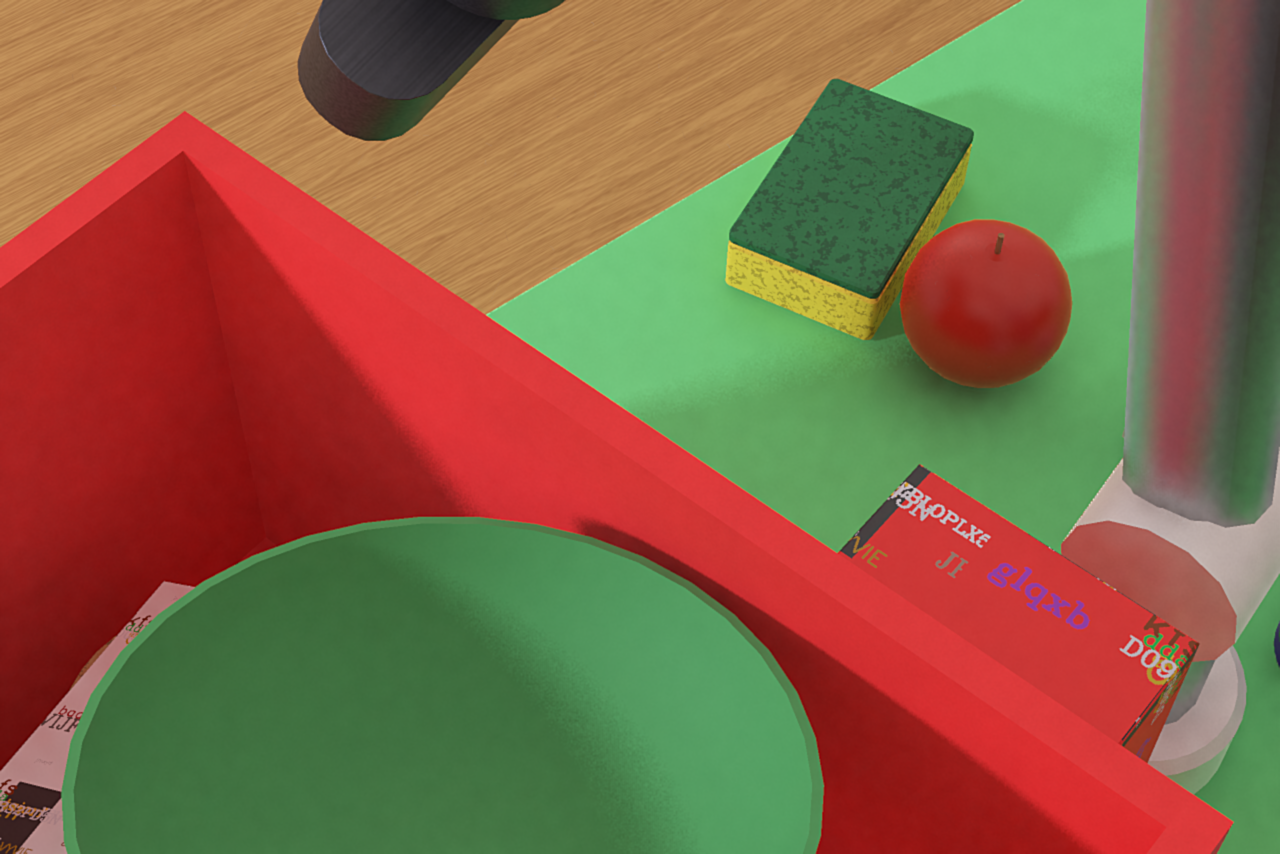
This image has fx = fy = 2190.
Between the spot at pixel x=518, y=638 and the sponge near x=848, y=208, the one more in the foreground is the spot at pixel x=518, y=638.
The distance from the camera to the spot at pixel x=1241, y=593 is 67.7 cm.
Taking depth into account, the spot at pixel x=877, y=822 and the sponge near x=848, y=208 are 33.8 cm apart.
Looking at the spot at pixel x=326, y=116 and the spot at pixel x=1267, y=600, the camera sits closer to the spot at pixel x=326, y=116.
The spot at pixel x=877, y=822 sits 65.5 cm from the camera.
